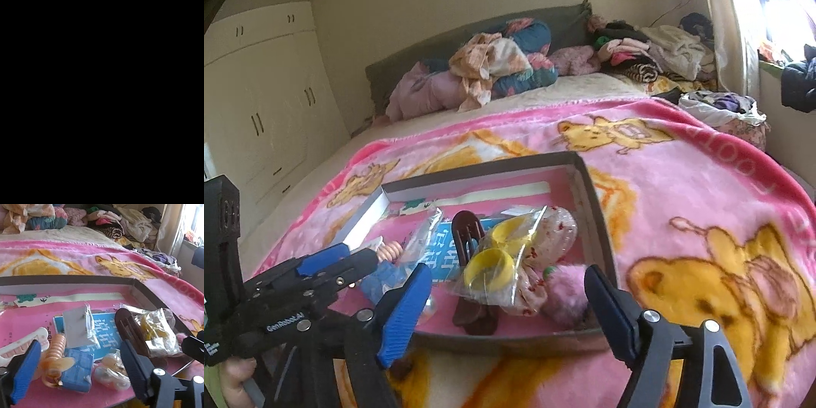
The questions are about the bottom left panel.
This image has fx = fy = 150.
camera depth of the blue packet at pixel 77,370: 13 centimetres
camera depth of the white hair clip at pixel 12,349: 12 centimetres
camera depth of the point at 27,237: 65 centimetres
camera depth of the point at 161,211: 165 centimetres
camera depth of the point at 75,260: 45 centimetres
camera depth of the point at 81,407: 12 centimetres
